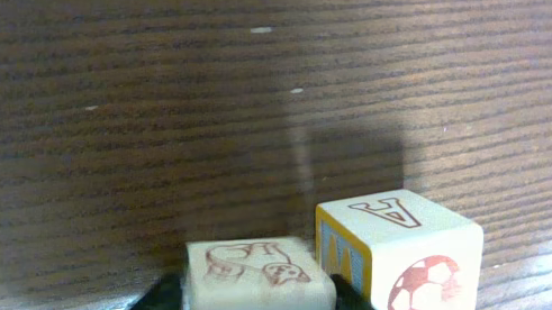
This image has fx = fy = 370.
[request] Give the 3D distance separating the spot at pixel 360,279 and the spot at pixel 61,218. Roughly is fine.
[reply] I'd say 7 cm.
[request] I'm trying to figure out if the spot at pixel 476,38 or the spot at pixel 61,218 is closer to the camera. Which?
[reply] Closer: the spot at pixel 61,218
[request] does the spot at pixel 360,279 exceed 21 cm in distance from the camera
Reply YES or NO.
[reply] NO
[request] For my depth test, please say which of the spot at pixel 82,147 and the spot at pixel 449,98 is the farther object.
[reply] The spot at pixel 449,98 is further away.
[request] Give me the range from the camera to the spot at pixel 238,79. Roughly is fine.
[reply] It's roughly 9 cm from the lens.
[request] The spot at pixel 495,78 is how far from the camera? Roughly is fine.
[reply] It's roughly 12 cm from the lens.
